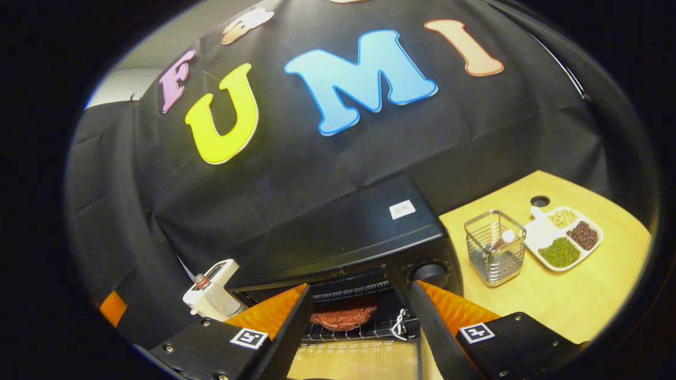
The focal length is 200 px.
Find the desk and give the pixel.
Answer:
(554, 299)

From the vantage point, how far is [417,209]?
22.1cm

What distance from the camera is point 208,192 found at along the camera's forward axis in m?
0.596

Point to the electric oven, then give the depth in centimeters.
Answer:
(356, 236), 22.6 centimeters

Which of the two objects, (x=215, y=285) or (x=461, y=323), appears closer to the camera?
(x=461, y=323)

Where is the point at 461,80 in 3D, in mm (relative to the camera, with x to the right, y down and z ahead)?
(314, -342, 381)

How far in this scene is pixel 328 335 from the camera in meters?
0.224

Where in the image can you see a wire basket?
[496,247]

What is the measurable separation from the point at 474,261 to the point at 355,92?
1.616 feet

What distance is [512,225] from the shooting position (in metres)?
0.291

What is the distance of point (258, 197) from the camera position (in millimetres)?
568

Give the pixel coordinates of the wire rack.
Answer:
(356, 331)

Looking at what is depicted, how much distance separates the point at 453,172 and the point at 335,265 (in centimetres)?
42.4

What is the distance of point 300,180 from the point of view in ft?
1.748

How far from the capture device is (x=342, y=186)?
51.8 cm

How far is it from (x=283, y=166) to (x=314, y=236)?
0.307 metres

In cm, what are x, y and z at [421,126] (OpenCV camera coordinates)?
(20.1, -18.3, 43.8)

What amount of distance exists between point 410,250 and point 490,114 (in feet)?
1.667

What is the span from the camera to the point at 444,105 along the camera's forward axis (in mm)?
412

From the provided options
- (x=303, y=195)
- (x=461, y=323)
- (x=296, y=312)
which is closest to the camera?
(x=461, y=323)

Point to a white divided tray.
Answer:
(563, 236)

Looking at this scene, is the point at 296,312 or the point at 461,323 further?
the point at 296,312
